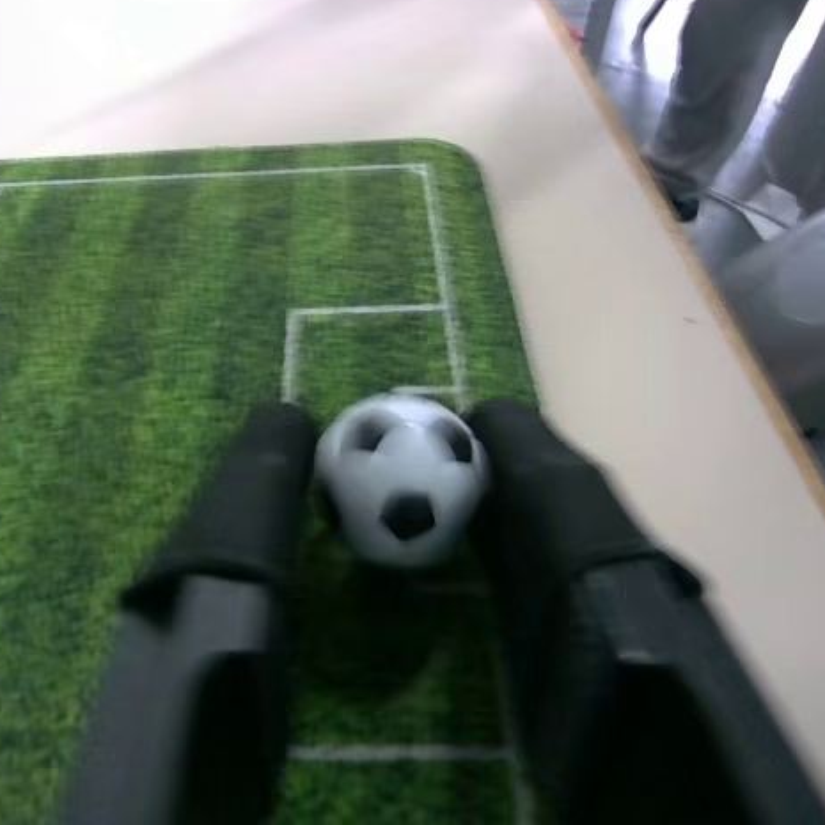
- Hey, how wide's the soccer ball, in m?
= 0.022
